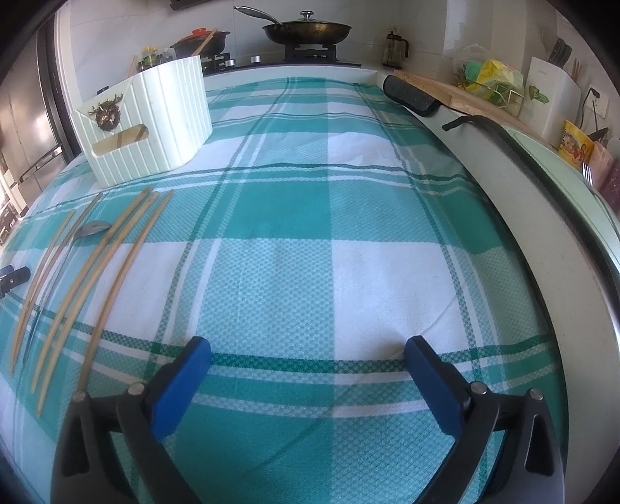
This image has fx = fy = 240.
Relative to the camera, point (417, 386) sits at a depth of 86mm.
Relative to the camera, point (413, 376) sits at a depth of 91mm.
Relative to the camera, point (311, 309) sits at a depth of 123mm.
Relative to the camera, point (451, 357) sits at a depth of 102mm.
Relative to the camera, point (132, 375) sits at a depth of 96mm.
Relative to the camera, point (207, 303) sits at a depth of 125mm.
